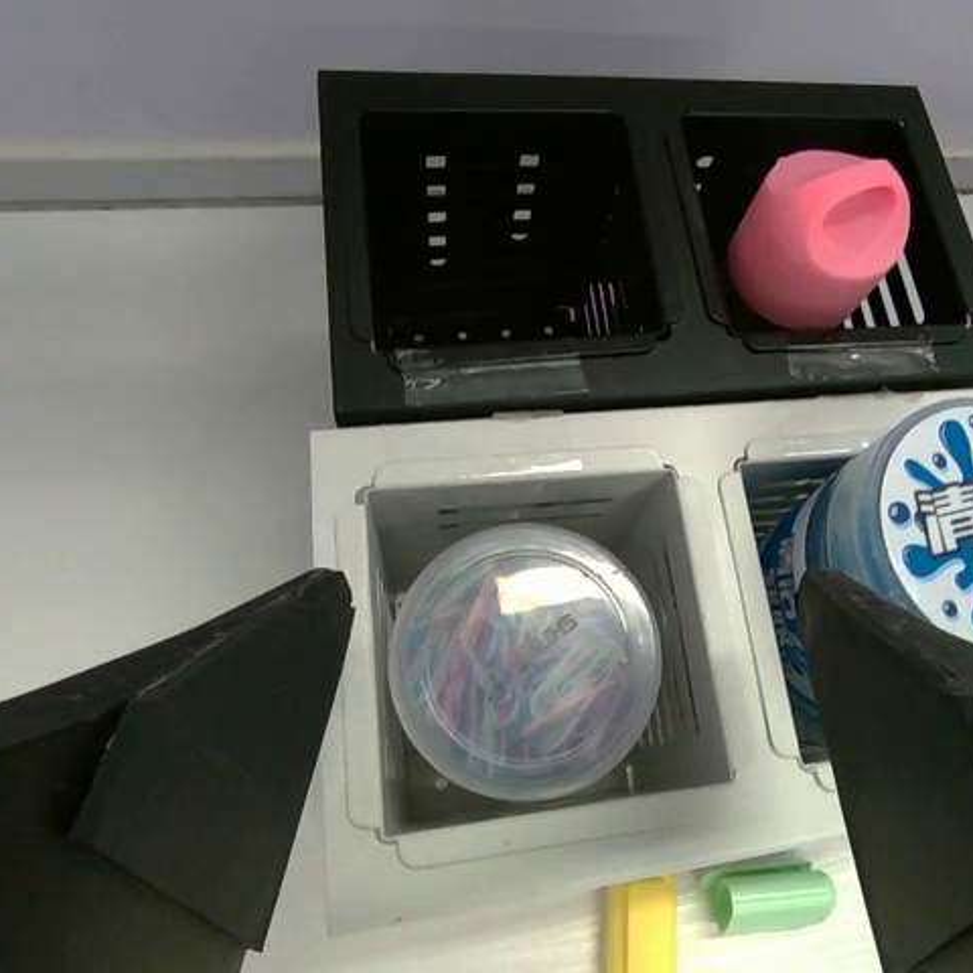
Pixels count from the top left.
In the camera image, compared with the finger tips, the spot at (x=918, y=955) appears lower.
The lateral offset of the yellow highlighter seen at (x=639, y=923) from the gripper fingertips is 0.7 in right.
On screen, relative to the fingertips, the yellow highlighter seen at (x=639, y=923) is lower.
